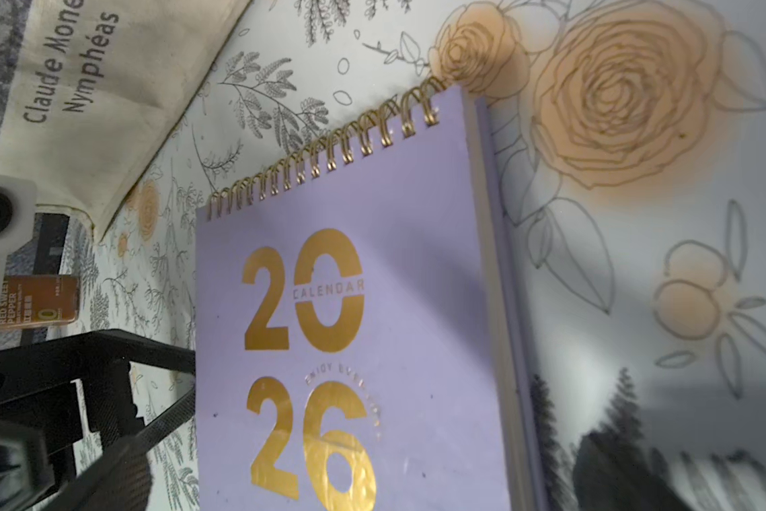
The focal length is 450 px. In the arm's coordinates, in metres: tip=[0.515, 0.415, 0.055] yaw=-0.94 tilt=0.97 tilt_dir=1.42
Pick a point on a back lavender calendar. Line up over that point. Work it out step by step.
Back lavender calendar: pixel (370, 487)
Spot straight below the gripper: (429, 435)
Offset right in the picture ~ -0.020 m
Offset up in the picture ~ -0.017 m
Picture right, in the arm's axes = (cos(yaw), sin(yaw)) = (cos(-0.94), sin(-0.94)) = (0.590, -0.808)
Picture up, in the arm's axes = (-sin(yaw), cos(yaw)) = (0.808, 0.590)
Move = offset right * picture right + offset up * picture up = -0.020 * (0.590, -0.808) + (-0.017) * (0.808, 0.590) = (-0.026, 0.006) m
Target = tip + move = (0.515, 0.415) + (-0.026, 0.006) = (0.489, 0.421) m
Length of the move = sqrt((-0.026)**2 + 0.006**2) = 0.027 m
Already lined up (within 0.02 m)? 0.027 >= 0.02, so no
